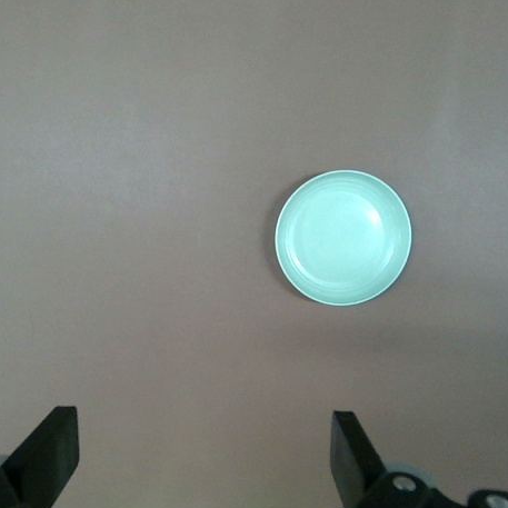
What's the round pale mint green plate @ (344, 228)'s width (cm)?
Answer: approximately 19.8 centimeters
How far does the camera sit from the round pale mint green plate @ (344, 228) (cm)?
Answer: approximately 65.3 centimeters
